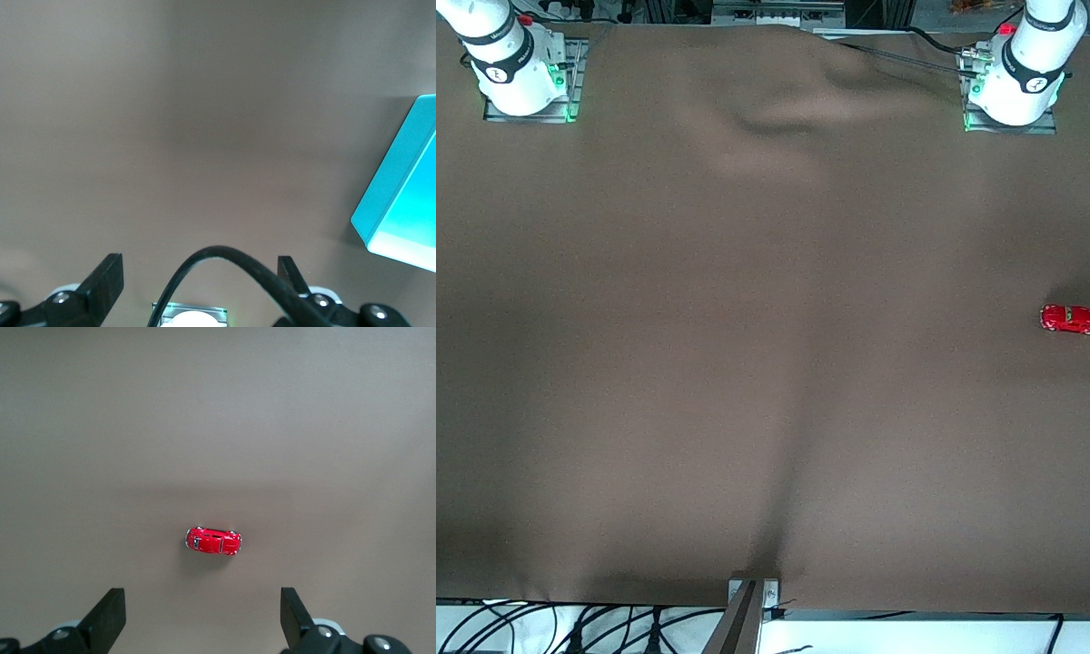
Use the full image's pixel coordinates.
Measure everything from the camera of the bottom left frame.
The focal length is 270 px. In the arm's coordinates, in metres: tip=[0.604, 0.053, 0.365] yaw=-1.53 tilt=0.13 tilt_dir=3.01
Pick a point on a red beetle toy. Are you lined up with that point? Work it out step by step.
Red beetle toy: pixel (213, 539)
Spot straight below the gripper: (219, 485)
Gap right in the picture ≈ -0.011 m
Gap up in the picture ≈ -0.101 m
Picture right, in the arm's axes = (cos(yaw), sin(yaw)) = (cos(-1.53), sin(-1.53)) = (0.041, -0.999)
Picture up, in the arm's axes = (-sin(yaw), cos(yaw)) = (0.999, 0.041)
Move = gap right × picture right + gap up × picture up = -0.011 × (0.041, -0.999) + (-0.101) × (0.999, 0.041) = (-0.101, 0.007) m
Goal = tip + move = (0.604, 0.053) + (-0.101, 0.007) = (0.503, 0.060) m
Distance to move = √((-0.101)² + 0.007²) = 0.101 m
Lined up (within 0.02 m)? 0.101 ≥ 0.02, so no
